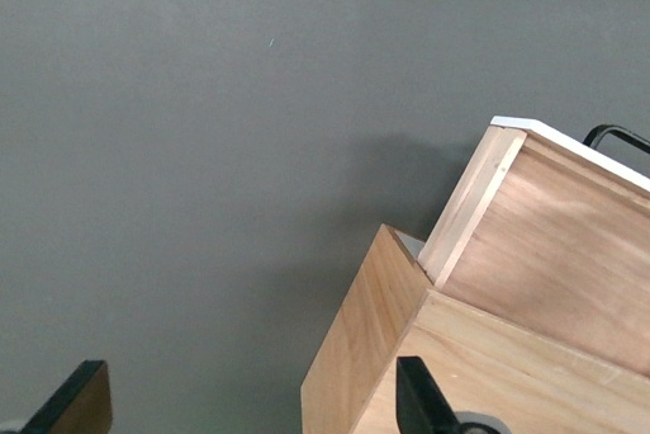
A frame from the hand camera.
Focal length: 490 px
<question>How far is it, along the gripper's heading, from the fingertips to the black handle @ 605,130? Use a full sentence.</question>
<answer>In the gripper's forward direction, the gap from the tips to the black handle @ 605,130 measures 11.2 inches.</answer>
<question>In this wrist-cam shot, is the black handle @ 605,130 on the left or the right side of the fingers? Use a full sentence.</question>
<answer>Relative to my fingers, the black handle @ 605,130 is on my right.</answer>
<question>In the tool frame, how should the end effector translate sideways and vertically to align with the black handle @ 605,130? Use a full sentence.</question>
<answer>The sideways and vertical offset from the gripper's axis to the black handle @ 605,130 is 11.7 inches to the right and 4.1 inches up.</answer>
